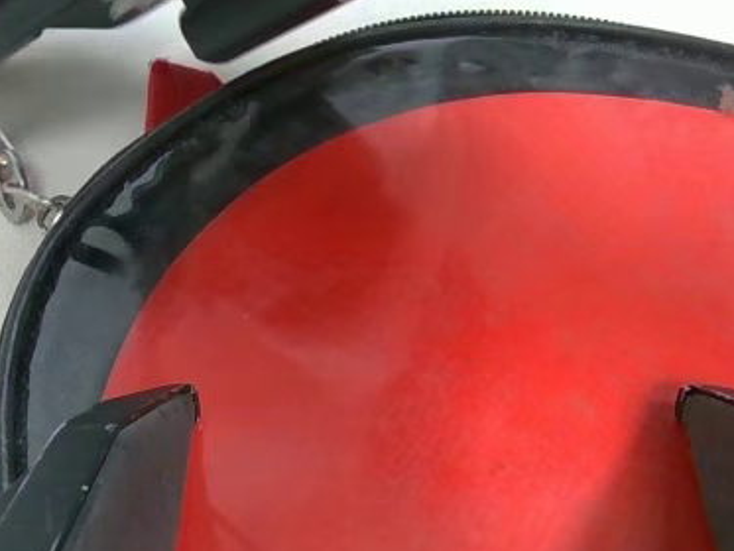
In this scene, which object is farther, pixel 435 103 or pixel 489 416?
pixel 435 103

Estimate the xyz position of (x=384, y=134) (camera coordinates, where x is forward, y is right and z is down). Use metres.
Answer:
(0.142, 0.003, -0.025)

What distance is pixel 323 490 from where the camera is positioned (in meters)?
0.100

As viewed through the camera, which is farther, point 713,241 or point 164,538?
point 713,241

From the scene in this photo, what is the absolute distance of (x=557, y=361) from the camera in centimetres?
11.3

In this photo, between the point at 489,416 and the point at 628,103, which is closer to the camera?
the point at 489,416

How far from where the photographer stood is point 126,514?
73mm

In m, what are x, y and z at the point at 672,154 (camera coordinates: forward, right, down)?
(0.138, 0.054, -0.021)

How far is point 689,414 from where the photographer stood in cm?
10.3

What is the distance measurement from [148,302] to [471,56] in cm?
8.1

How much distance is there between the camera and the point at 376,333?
0.116 meters

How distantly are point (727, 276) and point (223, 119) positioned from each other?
8.9 cm

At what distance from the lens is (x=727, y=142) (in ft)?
0.461

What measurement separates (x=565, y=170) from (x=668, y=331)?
3.5cm

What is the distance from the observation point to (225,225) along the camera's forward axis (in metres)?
0.128

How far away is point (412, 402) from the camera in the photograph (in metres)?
0.109

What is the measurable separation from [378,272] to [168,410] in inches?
1.68

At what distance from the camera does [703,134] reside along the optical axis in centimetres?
14.2

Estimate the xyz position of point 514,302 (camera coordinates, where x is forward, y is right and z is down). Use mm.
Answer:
(120, 23, 4)

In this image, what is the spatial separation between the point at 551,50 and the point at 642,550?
101 mm

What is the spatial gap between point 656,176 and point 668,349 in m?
0.036
